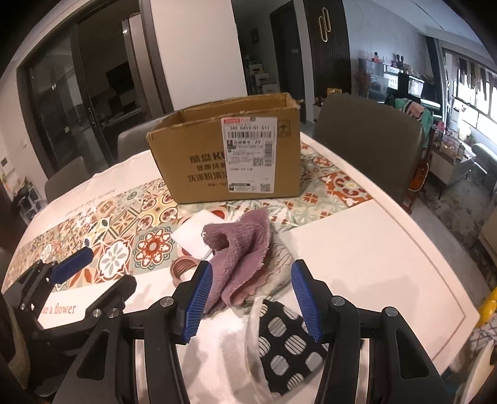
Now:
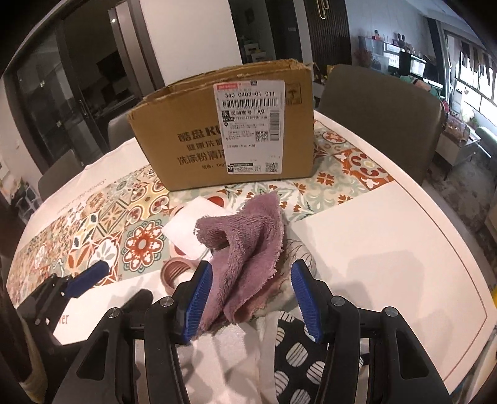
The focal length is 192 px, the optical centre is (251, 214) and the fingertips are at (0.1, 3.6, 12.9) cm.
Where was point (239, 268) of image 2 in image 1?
[235, 261]
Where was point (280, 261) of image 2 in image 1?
[267, 258]
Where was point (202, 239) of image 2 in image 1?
[207, 241]
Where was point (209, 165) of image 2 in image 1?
[214, 183]
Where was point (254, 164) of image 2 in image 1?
[251, 184]
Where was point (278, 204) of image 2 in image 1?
[267, 217]
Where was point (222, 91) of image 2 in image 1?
[227, 124]
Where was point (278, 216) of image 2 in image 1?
[267, 225]
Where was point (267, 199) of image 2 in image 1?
[259, 213]
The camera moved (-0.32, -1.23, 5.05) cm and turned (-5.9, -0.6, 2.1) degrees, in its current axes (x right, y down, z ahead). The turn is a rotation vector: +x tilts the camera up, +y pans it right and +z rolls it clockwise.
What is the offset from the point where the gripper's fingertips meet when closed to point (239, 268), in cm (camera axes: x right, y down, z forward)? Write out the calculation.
Match in image 1: (235, 261)
Lens distortion: small
Corrected for the turn = (235, 261) rotated by (5.9, 0.6, -2.1) degrees = (239, 241)
Disparity in y = 241 - 268 = -27 px
Pixels from centre = 241 - 214 = 27 px
Depth = (focal length × move down - pixels from centre × move ahead) / disparity = (192 × (-1.23) - 27 × 5.05) / (-27) = (-236.16 - 136.35) / (-27) = -372.51 / (-27) = 13.8 cm
Right of the camera = (x - centre x) × depth / focal length = (239 - 251) × 13.8 / 192 = -0.9 cm
Down from the camera = (y - centre y) × depth / focal length = (268 - 214) × 13.8 / 192 = 3.9 cm
Offset = (right, down, depth) - fingertips = (-0.9, 3.9, 13.8) - (0.1, 3.6, 12.9) = (-1.0, 0.3, 0.9) cm
Would closing now pinch that exact spot? maybe
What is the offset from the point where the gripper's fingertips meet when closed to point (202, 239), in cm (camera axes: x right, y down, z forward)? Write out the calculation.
Match in image 1: (207, 241)
Lens distortion: small
Corrected for the turn = (207, 241) rotated by (5.9, 0.6, -2.1) degrees = (210, 223)
Disparity in y = 223 - 239 = -16 px
Pixels from centre = 223 - 214 = 9 px
Depth = (focal length × move down - pixels from centre × move ahead) / disparity = (192 × (-1.23) - 9 × 5.05) / (-16) = (-236.16 - 45.45) / (-16) = -281.61 / (-16) = 17.6 cm
Right of the camera ≈ -4.6 cm
Down from the camera ≈ 2.4 cm
Offset = (right, down, depth) - fingertips = (-4.6, 2.4, 17.6) - (0.1, 3.6, 12.9) = (-4.7, -1.2, 4.7) cm
Would closing now pinch that exact spot? no
